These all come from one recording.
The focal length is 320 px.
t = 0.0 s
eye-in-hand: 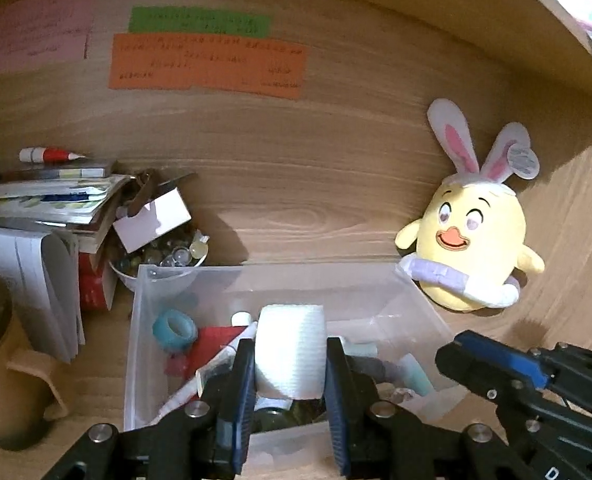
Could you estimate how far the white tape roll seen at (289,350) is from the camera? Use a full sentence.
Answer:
Relative to the camera, the white tape roll seen at (289,350) sits at a depth of 10.4 centimetres.
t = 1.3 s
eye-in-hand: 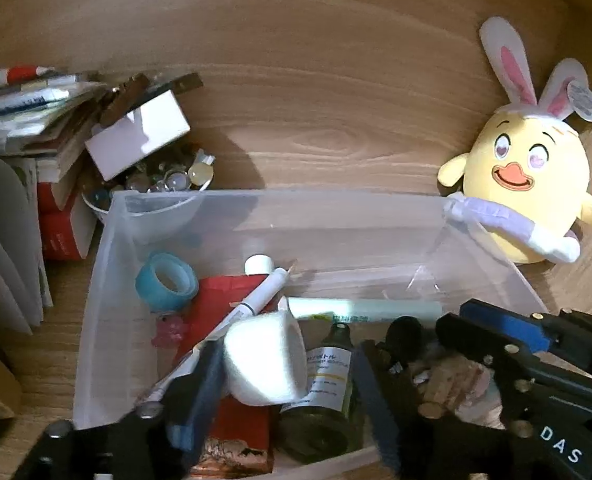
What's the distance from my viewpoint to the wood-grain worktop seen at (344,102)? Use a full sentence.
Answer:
Seen from the camera, the wood-grain worktop seen at (344,102) lies at a depth of 29.8 centimetres.
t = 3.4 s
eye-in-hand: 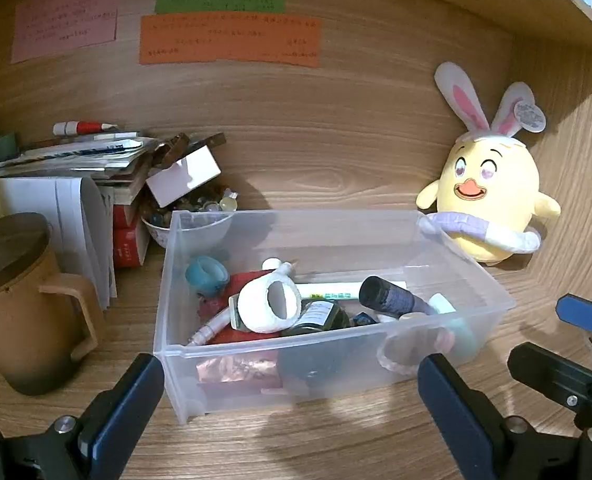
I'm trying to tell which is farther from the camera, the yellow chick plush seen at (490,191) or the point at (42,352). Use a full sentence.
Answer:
Of the yellow chick plush seen at (490,191) and the point at (42,352), the camera is farther from the yellow chick plush seen at (490,191).
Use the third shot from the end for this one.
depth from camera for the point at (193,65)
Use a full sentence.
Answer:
The range from the camera to the point at (193,65) is 28.5 centimetres.
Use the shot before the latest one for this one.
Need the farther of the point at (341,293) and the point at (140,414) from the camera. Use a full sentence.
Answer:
For the point at (341,293) versus the point at (140,414), the deeper object is the point at (341,293).
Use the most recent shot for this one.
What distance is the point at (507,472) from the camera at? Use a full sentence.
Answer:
Looking through the camera, the point at (507,472) is about 4.4 centimetres away.
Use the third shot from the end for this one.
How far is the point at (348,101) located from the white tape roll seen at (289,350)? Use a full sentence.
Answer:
distance from the point at (348,101) to the white tape roll seen at (289,350) is roughly 32.6 centimetres
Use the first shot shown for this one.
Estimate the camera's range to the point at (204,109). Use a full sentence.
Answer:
The point at (204,109) sits 31.4 centimetres from the camera.
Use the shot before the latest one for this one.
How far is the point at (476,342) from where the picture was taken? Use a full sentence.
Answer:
From the lens, the point at (476,342) is about 13.4 centimetres away.
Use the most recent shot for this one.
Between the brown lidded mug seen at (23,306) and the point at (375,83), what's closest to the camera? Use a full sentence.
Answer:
Weighing the brown lidded mug seen at (23,306) against the point at (375,83) for camera distance, the nearer is the brown lidded mug seen at (23,306).
